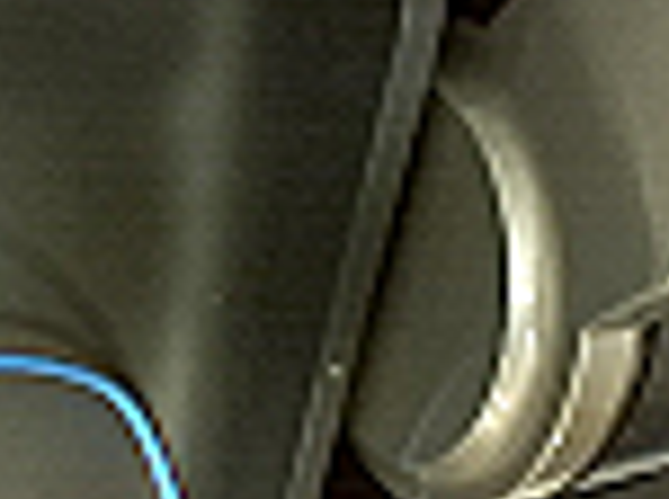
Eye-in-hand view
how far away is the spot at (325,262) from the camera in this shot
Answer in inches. about 8.1 inches
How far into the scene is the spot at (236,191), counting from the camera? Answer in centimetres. about 21.6 centimetres
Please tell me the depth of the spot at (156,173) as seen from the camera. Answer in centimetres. about 21.1 centimetres
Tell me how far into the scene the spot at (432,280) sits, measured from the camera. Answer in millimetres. about 196 millimetres
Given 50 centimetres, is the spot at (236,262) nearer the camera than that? yes
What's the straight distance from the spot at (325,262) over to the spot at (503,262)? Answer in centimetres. about 5.1 centimetres
